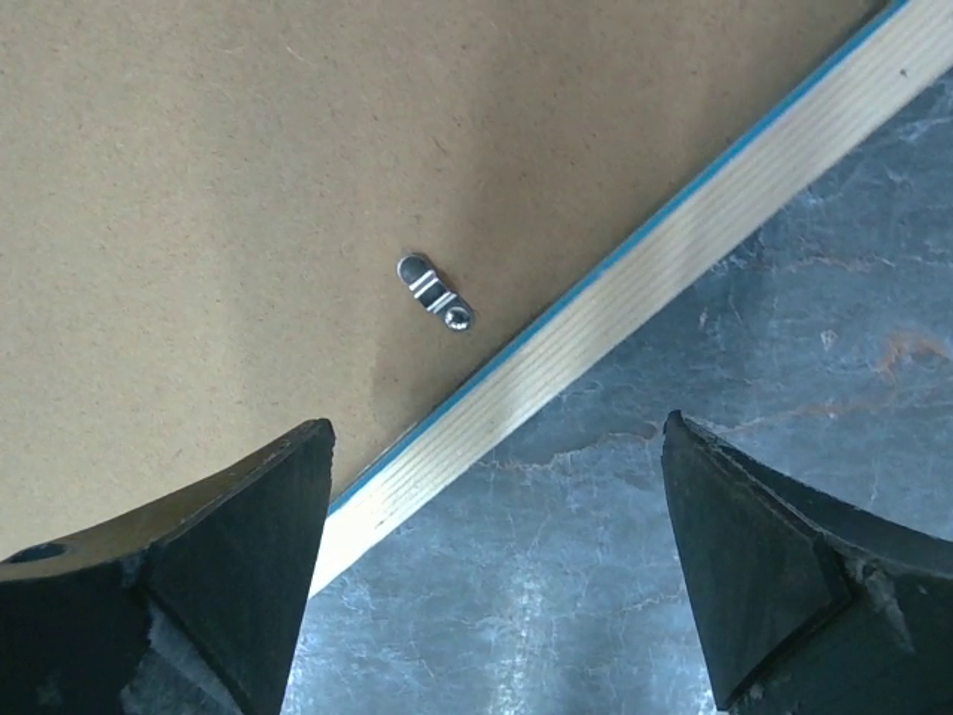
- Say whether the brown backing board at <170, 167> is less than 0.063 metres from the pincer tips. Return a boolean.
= False
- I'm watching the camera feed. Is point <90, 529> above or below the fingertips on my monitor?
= Below
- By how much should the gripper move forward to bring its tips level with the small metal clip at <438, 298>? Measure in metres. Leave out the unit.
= 0.03
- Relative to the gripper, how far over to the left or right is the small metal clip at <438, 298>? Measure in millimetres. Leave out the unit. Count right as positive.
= -15
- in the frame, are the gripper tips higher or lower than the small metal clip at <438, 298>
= Lower
